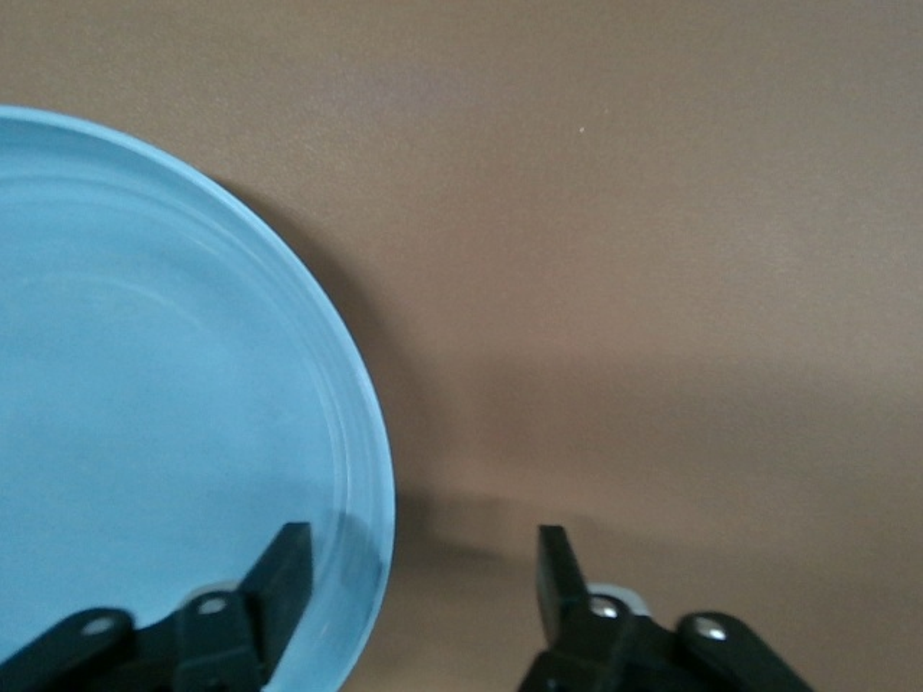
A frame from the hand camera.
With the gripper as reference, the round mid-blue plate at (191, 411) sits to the left.
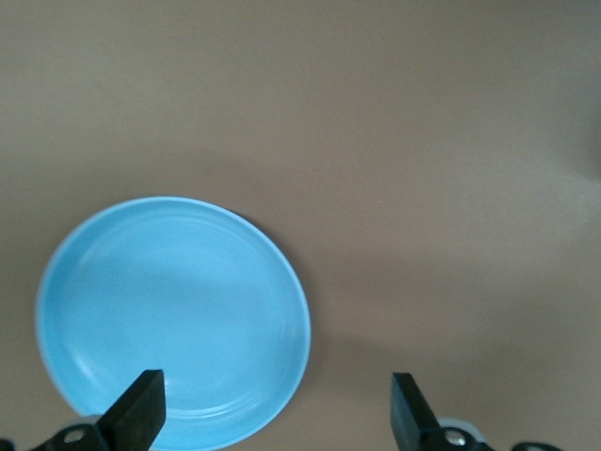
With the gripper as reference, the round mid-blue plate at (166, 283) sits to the left.
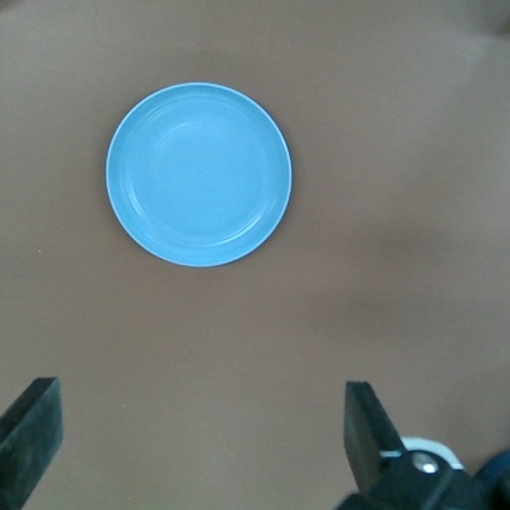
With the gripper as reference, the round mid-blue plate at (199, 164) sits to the left.
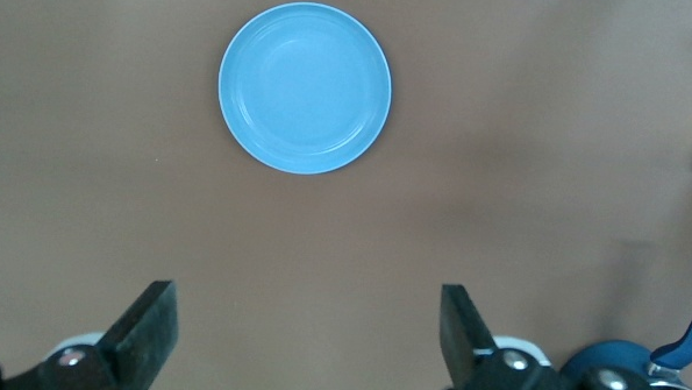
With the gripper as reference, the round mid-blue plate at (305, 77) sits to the left.
